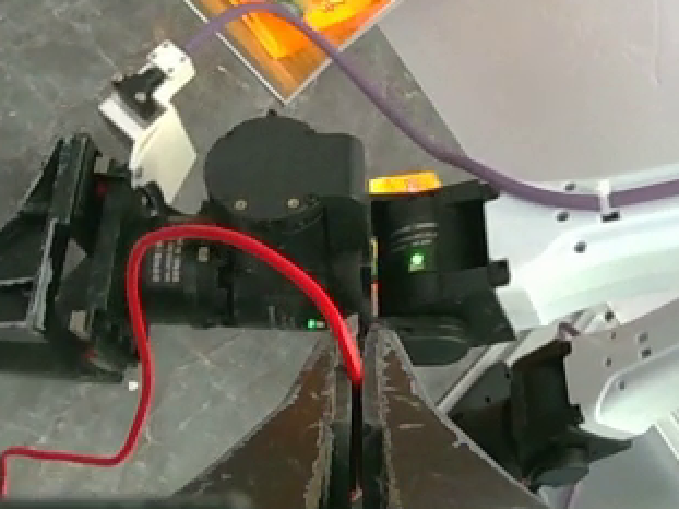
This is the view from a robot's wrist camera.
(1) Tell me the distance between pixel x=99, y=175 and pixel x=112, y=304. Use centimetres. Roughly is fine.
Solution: 7 centimetres.
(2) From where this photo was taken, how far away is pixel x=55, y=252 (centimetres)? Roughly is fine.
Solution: 40 centimetres.
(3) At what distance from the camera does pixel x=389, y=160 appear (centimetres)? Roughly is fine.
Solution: 79 centimetres.
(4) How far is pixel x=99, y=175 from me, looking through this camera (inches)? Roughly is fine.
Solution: 17 inches.
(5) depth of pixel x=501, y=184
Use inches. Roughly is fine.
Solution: 16 inches.
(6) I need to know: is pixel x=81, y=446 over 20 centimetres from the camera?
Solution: Yes.
